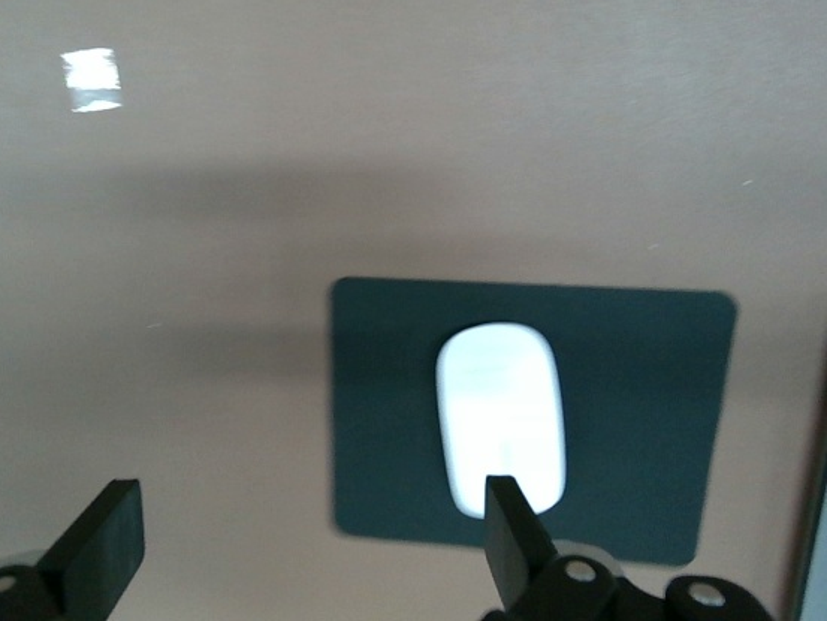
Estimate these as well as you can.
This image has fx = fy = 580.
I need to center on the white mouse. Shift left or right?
right

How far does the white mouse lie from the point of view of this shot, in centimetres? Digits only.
29.6

